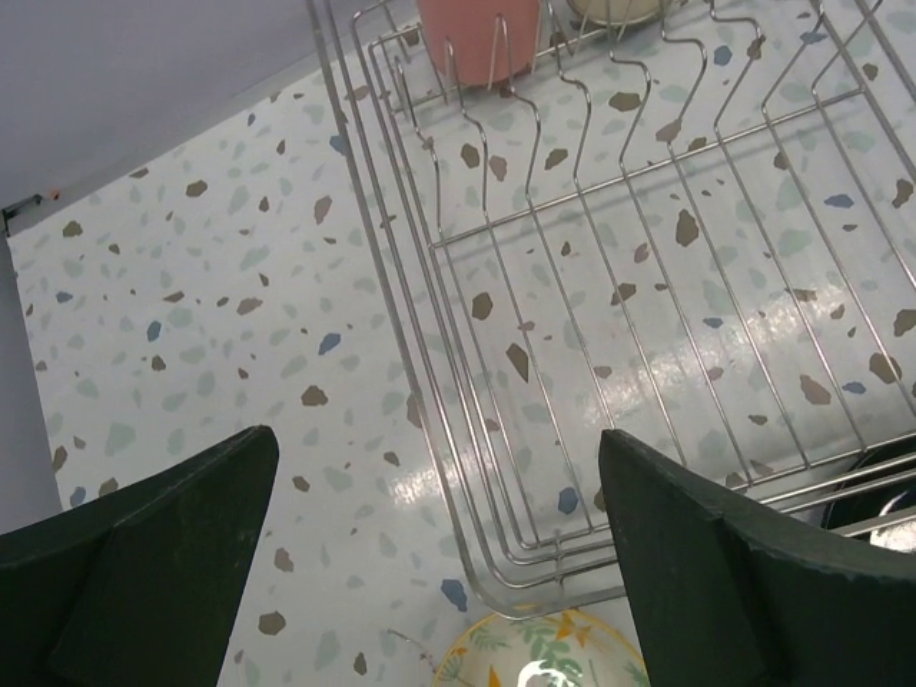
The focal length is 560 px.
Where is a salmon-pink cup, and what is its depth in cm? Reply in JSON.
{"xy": [465, 22], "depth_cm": 32.7}
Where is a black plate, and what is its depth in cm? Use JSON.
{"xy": [853, 508], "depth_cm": 29.4}
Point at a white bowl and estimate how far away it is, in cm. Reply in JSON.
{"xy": [567, 650], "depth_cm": 31.1}
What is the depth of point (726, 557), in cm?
7.9
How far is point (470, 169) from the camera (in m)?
0.397
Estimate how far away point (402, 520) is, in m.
0.355
